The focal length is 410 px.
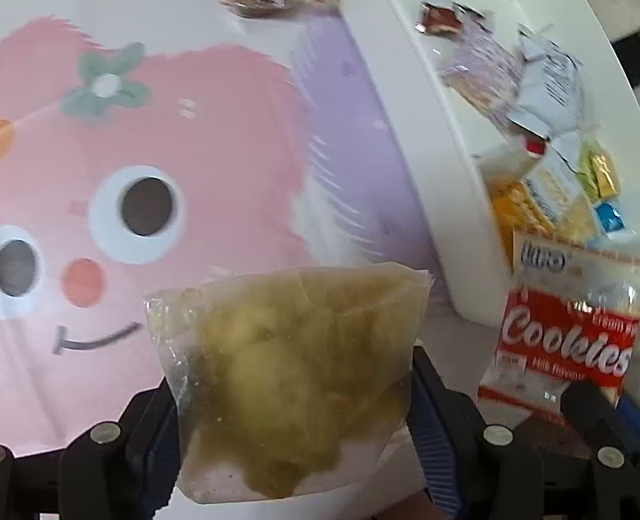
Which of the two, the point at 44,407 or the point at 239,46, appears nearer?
the point at 44,407

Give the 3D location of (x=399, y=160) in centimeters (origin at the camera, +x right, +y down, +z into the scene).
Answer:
(6.3, -7.7, 30.8)

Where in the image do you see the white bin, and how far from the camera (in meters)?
(405, 83), 0.255 meters

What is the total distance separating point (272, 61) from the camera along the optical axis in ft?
0.951

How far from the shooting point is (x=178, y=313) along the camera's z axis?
0.332 feet

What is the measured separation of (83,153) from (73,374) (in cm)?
15.9

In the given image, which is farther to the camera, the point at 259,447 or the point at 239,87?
the point at 239,87

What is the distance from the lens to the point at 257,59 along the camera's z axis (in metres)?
0.287

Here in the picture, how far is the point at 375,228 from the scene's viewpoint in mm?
299

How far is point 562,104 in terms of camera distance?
0.914 feet

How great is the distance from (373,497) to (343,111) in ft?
1.009

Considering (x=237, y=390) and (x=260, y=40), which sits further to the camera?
(x=260, y=40)

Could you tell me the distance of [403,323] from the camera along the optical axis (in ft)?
0.376

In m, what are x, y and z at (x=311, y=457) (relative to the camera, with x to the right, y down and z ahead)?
(-0.002, 0.055, 0.104)

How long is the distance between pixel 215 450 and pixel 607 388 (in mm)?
140

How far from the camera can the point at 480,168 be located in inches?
11.33

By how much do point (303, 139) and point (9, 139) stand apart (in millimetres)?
232

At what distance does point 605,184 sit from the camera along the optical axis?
0.324m
